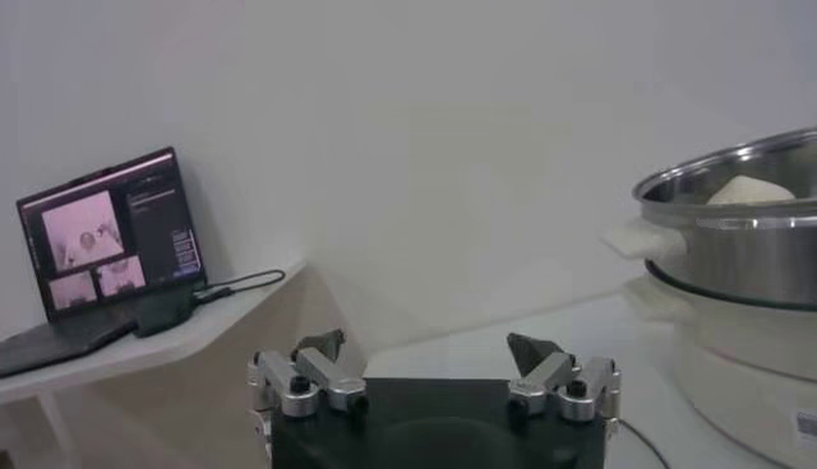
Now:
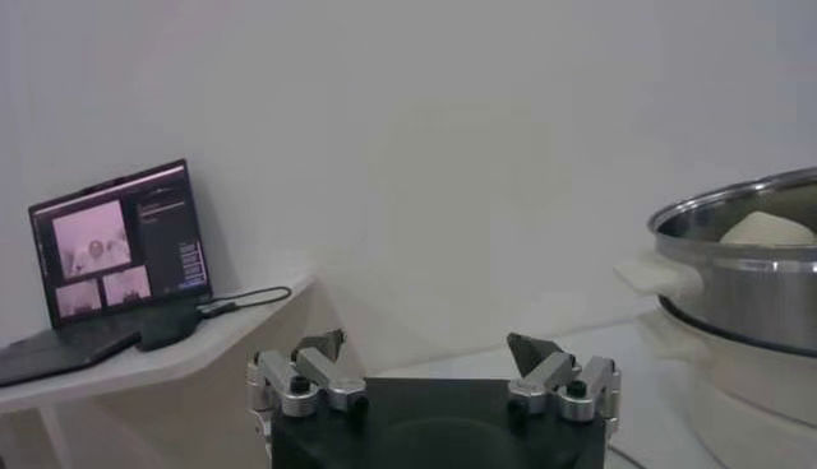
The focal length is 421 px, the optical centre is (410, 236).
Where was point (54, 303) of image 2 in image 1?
[48, 297]
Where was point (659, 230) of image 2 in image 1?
[644, 196]
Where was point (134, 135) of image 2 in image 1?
[120, 124]
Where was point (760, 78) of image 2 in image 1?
[744, 45]
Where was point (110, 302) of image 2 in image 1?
[105, 293]
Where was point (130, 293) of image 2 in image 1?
[125, 283]
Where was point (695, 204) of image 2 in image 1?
[679, 172]
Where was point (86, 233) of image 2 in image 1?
[76, 225]
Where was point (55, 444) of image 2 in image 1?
[59, 435]
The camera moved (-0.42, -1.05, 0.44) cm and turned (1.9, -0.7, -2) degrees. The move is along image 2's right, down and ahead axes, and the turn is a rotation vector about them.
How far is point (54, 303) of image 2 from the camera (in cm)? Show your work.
Match in image 1: (48, 297)
Lens distortion: small
Without the rotation = (48, 297) rotated by (-1.9, 0.7, 2) degrees = (53, 298)
Parallax in y = 298 - 303 = -5 px, too small to triangulate
Depth ≈ 80.9 cm
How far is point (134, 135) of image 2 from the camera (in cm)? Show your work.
Match in image 1: (120, 124)
Lens distortion: small
Without the rotation = (120, 124) rotated by (-1.9, 0.7, 2) degrees = (134, 130)
Parallax in y = 130 - 135 = -5 px, too small to triangulate
Depth ≈ 78.0 cm
